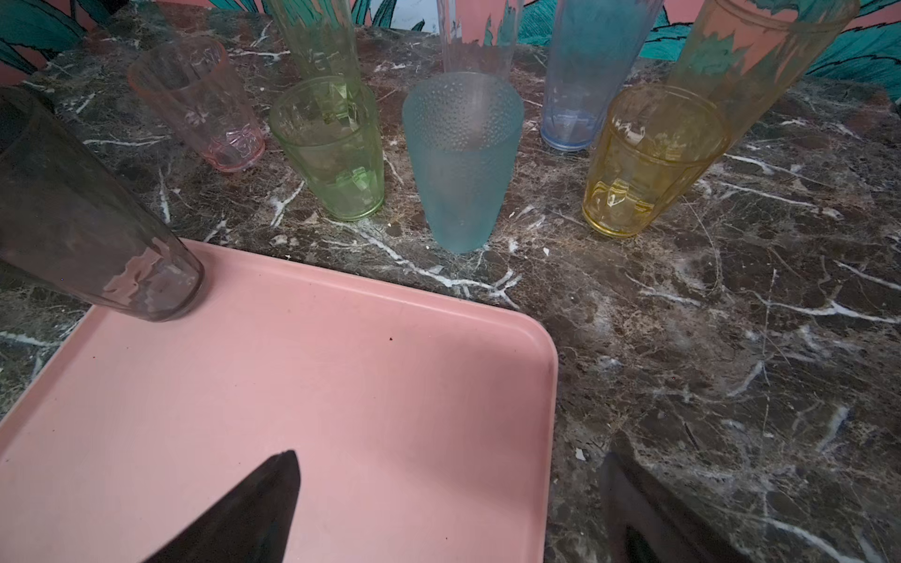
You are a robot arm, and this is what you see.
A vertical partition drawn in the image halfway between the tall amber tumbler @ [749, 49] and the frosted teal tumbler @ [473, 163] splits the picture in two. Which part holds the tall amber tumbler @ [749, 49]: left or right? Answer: right
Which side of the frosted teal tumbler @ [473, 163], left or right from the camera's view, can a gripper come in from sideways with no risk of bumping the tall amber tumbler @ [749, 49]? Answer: left
